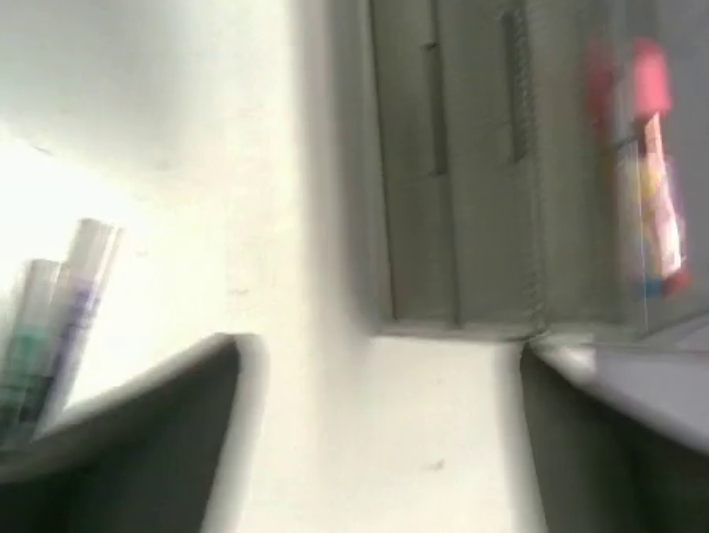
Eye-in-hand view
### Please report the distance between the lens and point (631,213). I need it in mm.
257

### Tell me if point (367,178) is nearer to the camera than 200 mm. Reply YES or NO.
NO

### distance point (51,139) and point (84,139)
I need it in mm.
13

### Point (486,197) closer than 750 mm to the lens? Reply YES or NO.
YES

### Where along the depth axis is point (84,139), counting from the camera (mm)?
265

